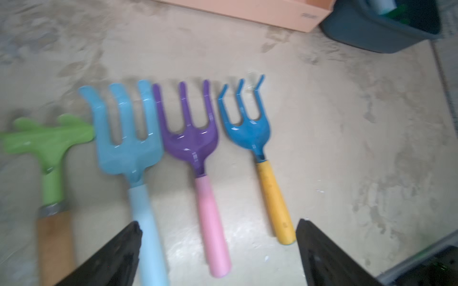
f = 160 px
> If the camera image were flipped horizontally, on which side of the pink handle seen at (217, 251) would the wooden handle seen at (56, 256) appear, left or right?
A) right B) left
A
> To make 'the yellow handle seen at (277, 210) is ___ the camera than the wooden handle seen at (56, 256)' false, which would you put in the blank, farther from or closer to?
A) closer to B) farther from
A
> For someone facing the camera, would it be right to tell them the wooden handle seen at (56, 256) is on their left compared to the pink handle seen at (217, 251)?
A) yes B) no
B
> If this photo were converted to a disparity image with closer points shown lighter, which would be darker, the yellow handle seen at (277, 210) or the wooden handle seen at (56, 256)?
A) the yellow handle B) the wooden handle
A
